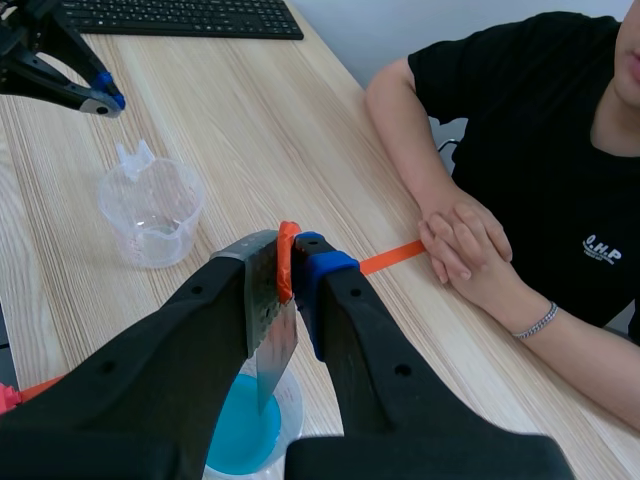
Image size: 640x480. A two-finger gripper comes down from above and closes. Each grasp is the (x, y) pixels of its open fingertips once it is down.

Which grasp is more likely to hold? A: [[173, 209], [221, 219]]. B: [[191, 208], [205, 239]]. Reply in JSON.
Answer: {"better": "A", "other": "finger_hits_object"}

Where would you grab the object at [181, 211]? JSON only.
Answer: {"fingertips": [[173, 221], [220, 226]]}

